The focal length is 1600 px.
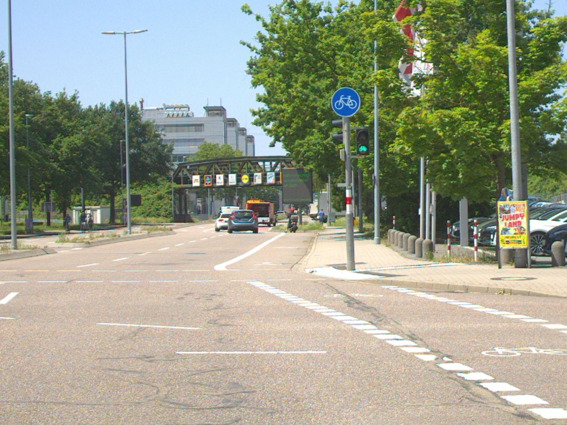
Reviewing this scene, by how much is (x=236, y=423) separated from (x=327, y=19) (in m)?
56.4

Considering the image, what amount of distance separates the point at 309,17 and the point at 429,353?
51.9 metres

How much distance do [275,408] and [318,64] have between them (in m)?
55.2

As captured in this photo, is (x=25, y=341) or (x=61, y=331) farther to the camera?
(x=61, y=331)

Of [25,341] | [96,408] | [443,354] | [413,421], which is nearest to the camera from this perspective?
[413,421]

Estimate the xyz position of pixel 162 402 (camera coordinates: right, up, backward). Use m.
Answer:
(-0.87, -1.35, -11.53)

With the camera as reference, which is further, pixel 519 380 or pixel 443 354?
pixel 443 354

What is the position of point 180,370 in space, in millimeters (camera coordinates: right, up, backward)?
(-869, -1337, -13635)

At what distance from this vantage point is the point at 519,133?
105ft

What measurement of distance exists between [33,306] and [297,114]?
45466mm

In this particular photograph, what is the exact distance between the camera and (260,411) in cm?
1103

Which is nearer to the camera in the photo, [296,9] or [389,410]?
[389,410]

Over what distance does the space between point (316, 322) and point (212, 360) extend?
4.38 meters

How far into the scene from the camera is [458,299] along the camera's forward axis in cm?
2307

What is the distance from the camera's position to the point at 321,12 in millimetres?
65846

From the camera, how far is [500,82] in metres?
32.3

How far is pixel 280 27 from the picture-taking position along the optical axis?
2654 inches

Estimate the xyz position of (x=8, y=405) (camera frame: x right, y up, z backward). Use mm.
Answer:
(-1944, -1358, -11404)

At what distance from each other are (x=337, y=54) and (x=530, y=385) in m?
53.6

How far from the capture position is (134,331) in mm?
17629

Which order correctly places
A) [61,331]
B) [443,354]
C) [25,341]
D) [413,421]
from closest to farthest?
[413,421], [443,354], [25,341], [61,331]

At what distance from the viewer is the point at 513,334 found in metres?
16.6

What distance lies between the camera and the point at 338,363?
1397cm
